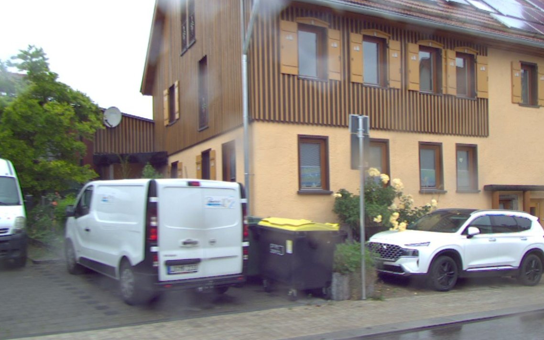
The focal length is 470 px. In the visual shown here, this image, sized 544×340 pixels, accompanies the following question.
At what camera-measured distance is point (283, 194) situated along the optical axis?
1152 centimetres

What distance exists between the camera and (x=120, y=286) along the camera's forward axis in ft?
24.2

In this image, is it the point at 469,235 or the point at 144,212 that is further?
the point at 469,235

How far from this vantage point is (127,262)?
7139mm

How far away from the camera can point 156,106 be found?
18709 millimetres

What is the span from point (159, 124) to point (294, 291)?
39.0 ft

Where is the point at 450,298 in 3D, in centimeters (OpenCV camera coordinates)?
(324, 225, 858)

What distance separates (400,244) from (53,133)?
11251 mm

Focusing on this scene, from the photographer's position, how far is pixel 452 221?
406 inches

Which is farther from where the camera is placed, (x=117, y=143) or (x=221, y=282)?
(x=117, y=143)

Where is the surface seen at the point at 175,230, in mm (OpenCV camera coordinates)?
(-1460, 876, 6989)

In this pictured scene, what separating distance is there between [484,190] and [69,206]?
1202 cm

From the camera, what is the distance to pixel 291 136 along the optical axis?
11706 millimetres

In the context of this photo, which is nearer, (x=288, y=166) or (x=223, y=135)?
(x=288, y=166)

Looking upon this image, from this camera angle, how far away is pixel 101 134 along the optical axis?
18025 mm

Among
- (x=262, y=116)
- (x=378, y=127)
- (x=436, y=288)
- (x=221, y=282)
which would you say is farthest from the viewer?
(x=378, y=127)

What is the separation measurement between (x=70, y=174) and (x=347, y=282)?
10.6 meters

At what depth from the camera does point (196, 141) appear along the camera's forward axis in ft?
47.9

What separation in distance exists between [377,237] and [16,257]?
7.90 meters

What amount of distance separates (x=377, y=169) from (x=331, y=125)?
1.59 metres

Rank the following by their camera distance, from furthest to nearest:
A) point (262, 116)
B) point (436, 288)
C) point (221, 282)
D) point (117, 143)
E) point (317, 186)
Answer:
point (117, 143) → point (317, 186) → point (262, 116) → point (436, 288) → point (221, 282)

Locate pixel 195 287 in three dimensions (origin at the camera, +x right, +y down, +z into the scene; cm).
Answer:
(-117, 172, 703)

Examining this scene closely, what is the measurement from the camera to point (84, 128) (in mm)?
15350
